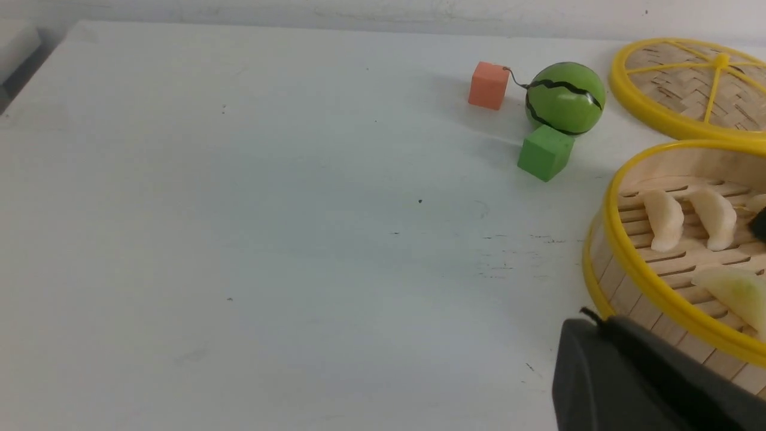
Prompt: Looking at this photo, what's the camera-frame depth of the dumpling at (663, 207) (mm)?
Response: 423

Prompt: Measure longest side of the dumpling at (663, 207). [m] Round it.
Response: 0.05

